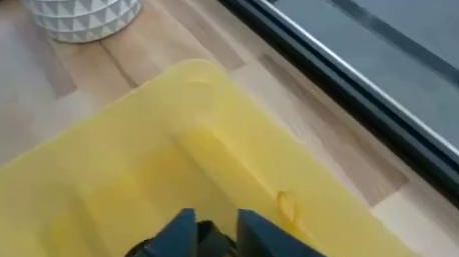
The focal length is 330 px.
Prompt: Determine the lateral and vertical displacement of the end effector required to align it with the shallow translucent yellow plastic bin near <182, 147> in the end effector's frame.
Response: 1.8 centimeters left, then 2.4 centimeters down

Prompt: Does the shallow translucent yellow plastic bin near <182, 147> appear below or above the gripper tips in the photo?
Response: above

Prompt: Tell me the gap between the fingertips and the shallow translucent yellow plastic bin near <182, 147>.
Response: 17.6 centimeters

